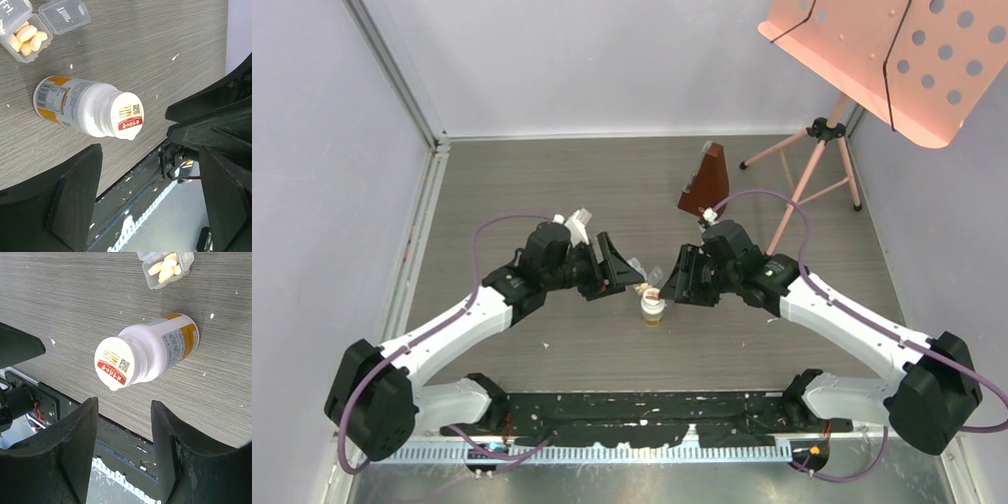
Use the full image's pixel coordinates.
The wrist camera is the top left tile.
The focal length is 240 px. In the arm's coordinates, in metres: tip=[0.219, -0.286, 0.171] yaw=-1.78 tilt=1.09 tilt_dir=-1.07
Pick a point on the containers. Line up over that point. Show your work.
Containers: pixel (0, 6)
Where the gripper would land: (17, 114)
Gap right in the image ~ -0.015 m
Gap up in the image ~ 0.093 m
Image right, in the arm's axes = (cos(yaw), sin(yaw)) = (cos(-1.78), sin(-1.78)) = (-0.208, -0.978)
Image up, in the arm's axes = (-sin(yaw), cos(yaw)) = (0.978, -0.208)
Move = gap right * image right + gap up * image up = -0.015 * (-0.208, -0.978) + 0.093 * (0.978, -0.208) = (0.094, -0.005) m
New position = tip + move = (0.219, -0.286) + (0.094, -0.005) = (0.313, -0.291) m
Length of the move = sqrt(0.094**2 + (-0.005)**2) = 0.094 m
Lined up to begin with (within 0.02 m)? 0.094 >= 0.02, so no
